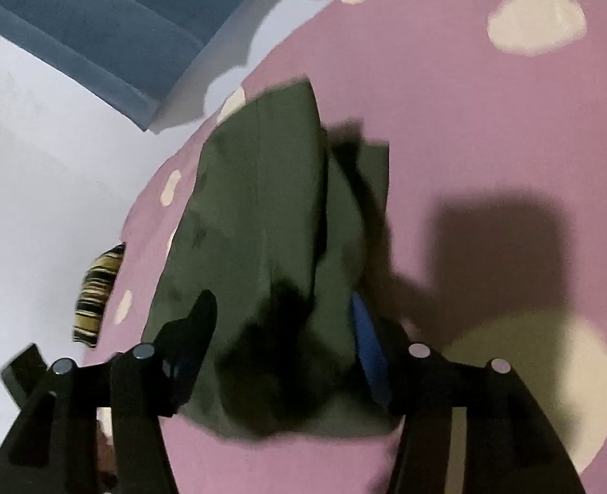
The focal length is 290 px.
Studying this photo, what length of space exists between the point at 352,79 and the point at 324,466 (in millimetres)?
386

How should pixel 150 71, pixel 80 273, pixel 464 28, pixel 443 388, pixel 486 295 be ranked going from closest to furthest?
pixel 443 388, pixel 486 295, pixel 464 28, pixel 150 71, pixel 80 273

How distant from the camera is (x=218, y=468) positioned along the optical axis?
0.215 meters

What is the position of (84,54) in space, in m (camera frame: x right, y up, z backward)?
(-0.641, 0.555, -0.528)

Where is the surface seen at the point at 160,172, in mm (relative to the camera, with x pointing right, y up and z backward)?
(-519, 264, -943)

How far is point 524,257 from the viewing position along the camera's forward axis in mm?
126

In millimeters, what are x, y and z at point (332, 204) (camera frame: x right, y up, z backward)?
(19, 28, -192)

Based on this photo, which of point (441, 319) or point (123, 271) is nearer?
point (441, 319)

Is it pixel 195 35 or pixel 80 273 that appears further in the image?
pixel 80 273

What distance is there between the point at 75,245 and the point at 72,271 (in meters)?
0.124

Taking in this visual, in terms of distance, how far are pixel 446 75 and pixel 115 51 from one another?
0.842 meters

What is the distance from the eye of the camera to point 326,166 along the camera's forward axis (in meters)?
0.197

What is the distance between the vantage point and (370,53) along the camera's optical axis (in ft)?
0.974

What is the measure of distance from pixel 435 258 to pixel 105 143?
1.375m

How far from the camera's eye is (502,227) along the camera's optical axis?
14.1 centimetres

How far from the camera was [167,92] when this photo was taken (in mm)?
707

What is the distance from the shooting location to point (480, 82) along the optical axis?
0.175m

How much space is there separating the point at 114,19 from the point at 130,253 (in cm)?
72.6

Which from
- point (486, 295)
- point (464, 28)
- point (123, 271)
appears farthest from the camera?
point (123, 271)

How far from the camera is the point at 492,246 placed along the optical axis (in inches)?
5.63

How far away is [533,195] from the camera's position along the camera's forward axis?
130 millimetres

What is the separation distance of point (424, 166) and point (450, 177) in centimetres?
2.6

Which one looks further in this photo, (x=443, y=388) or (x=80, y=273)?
(x=80, y=273)
